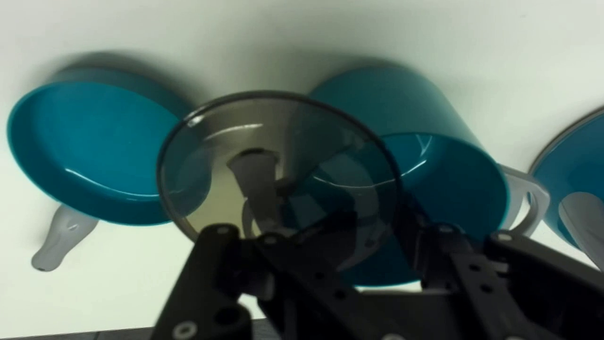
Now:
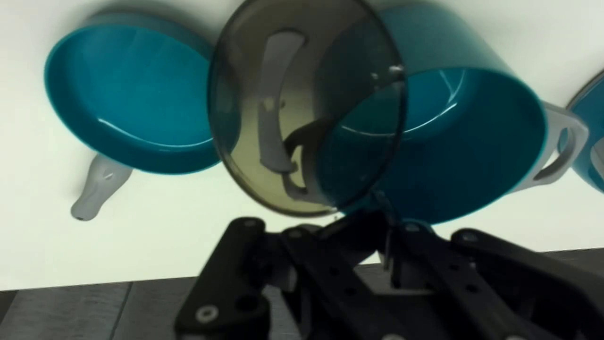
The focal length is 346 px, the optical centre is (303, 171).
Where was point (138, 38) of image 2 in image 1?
[109, 92]
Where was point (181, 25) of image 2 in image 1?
[153, 81]
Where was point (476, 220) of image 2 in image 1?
hidden
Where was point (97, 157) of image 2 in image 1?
[61, 208]
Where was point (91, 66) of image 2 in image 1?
[60, 117]
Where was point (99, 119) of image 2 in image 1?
[66, 168]
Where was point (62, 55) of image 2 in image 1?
[28, 108]
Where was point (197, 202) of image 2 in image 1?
[167, 252]
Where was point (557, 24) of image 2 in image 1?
[516, 88]
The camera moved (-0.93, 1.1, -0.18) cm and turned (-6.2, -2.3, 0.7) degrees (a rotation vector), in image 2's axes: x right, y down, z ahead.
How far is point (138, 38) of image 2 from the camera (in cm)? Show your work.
In image 1: (109, 92)
Lens distortion: small
Without the rotation = (109, 92) rotated by (6.2, 2.3, -0.7) degrees = (120, 56)
Parallax in x = 120 - 138 = -18 px
Pixels from centre = 120 - 303 = -183 px
Depth = (focal length × move right - pixels from centre × move ahead) / parallax = (346 × (-0.93) - (-183) × (-0.18)) / (-18) = (-321.78 - 32.94) / (-18) = -354.72 / (-18) = 19.7 cm
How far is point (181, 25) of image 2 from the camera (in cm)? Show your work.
In image 1: (153, 81)
Lens distortion: small
Without the rotation = (153, 81) rotated by (6.2, 2.3, -0.7) degrees = (163, 43)
Parallax in x = 163 - 181 = -18 px
Pixels from centre = 163 - 303 = -140 px
Depth = (focal length × move right - pixels from centre × move ahead) / parallax = (346 × (-0.93) - (-140) × (-0.18)) / (-18) = (-321.78 - 25.2) / (-18) = -346.98 / (-18) = 19.3 cm
